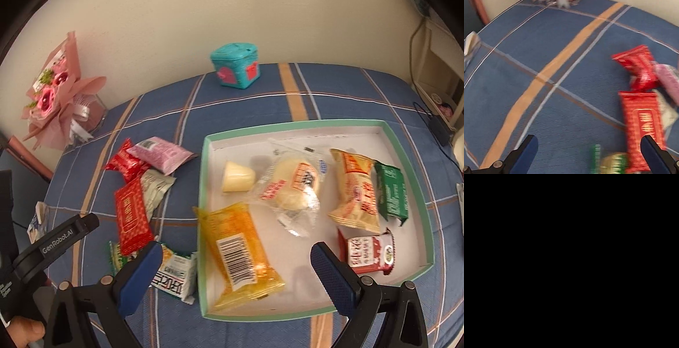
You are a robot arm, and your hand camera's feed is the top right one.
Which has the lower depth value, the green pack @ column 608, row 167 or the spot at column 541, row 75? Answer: Going with the green pack @ column 608, row 167.
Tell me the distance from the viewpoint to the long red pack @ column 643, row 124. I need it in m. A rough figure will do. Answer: It's roughly 0.15 metres from the lens.
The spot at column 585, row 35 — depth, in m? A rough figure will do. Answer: I'd say 0.28 metres.
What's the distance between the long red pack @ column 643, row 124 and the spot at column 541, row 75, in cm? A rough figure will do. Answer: 19 centimetres
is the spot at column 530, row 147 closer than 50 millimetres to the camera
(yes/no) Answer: no
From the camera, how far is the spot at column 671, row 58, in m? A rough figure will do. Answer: 0.23 metres, roughly.
